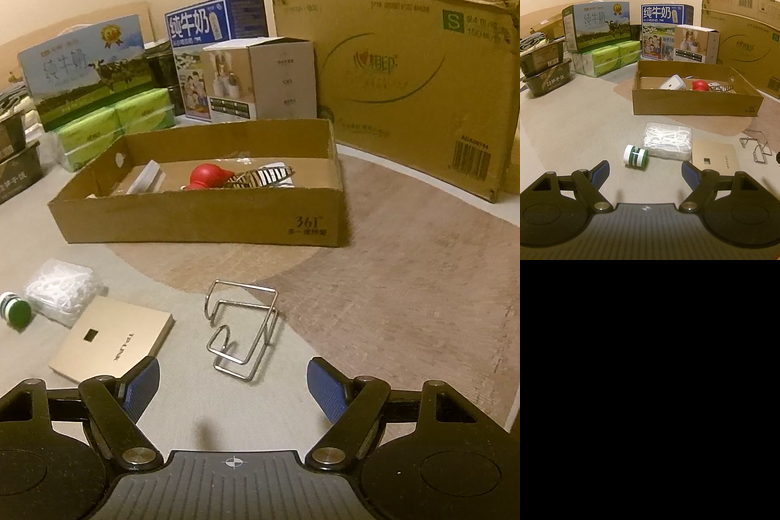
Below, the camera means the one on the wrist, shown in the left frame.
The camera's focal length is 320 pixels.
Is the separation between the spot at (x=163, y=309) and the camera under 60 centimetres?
Yes.
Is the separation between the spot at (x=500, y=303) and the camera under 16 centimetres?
No.
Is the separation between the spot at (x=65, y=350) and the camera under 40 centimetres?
Yes.
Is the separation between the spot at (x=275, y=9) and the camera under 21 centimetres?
No.
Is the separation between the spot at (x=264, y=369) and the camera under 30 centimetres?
Yes.
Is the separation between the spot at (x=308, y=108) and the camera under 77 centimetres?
Yes.
